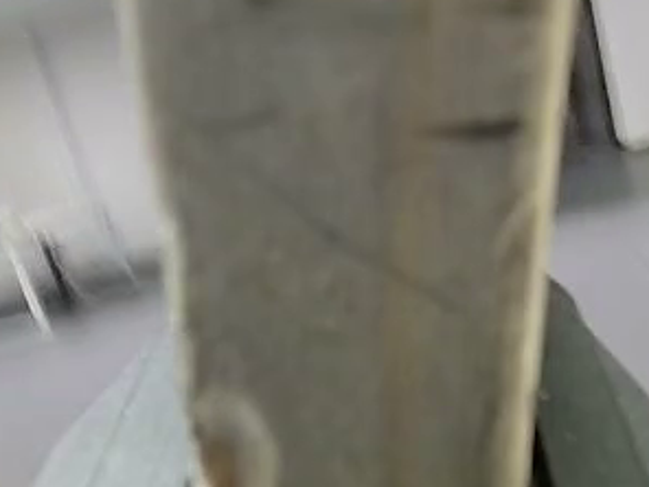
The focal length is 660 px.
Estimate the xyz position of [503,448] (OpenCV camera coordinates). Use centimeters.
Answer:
(1.6, 1.9, 6.1)

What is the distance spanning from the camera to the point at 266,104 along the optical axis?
56mm

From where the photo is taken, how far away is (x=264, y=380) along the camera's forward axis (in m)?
0.06

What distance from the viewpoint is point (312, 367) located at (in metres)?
0.06

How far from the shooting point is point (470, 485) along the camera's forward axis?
0.202 ft

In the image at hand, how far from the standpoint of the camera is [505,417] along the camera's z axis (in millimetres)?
60

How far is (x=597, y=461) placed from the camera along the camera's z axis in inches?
2.49

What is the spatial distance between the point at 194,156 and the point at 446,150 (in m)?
0.02

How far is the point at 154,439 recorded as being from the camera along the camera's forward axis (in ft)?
0.23

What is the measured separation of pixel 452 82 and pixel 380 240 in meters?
0.01

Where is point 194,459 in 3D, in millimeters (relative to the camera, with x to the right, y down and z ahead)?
(-13, 21, 67)

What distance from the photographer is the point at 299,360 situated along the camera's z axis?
6.1 cm

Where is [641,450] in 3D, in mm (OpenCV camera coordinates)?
(31, 20, 63)

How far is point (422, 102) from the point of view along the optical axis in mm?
55

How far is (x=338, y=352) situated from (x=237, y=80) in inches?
1.00
